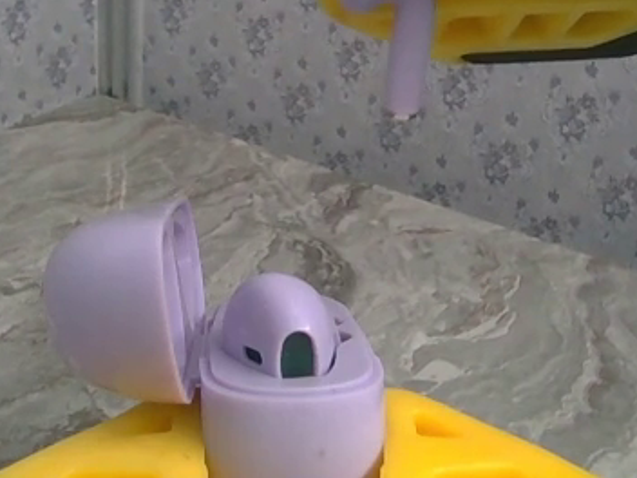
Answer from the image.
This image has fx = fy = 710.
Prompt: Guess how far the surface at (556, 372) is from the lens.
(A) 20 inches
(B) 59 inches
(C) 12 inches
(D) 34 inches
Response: (A) 20 inches

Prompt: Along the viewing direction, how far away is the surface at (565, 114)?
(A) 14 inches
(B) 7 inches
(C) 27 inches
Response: (C) 27 inches

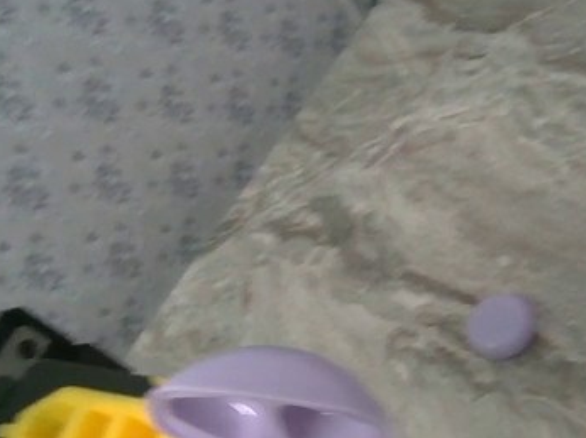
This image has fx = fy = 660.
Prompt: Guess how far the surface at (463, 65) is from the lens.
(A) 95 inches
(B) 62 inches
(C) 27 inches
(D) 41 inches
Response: (C) 27 inches

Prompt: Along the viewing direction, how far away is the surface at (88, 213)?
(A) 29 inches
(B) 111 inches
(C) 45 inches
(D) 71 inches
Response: (A) 29 inches

